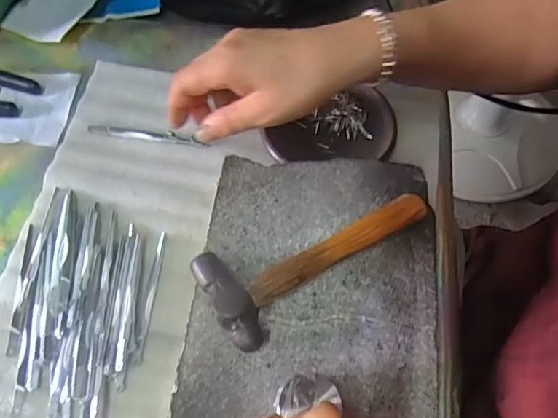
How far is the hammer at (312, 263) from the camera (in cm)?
30.4
